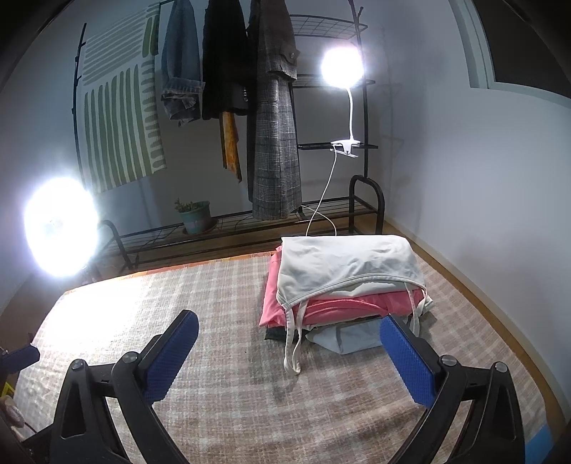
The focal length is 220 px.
the spot at x=134, y=190 observed depth - 124 cm
distance camera to the spot at x=244, y=182 - 139 cm
far object the spot at x=232, y=142 vs the spot at x=225, y=275 - The spot at x=232, y=142
the spot at x=181, y=116 distance from lens - 58 cm
est. distance the spot at x=188, y=77 to the spot at x=232, y=142 - 31 cm
Euclidean the spot at x=244, y=182–the spot at x=225, y=275 - 104 cm
farther one between the spot at x=188, y=77 and the spot at x=151, y=305 - The spot at x=188, y=77
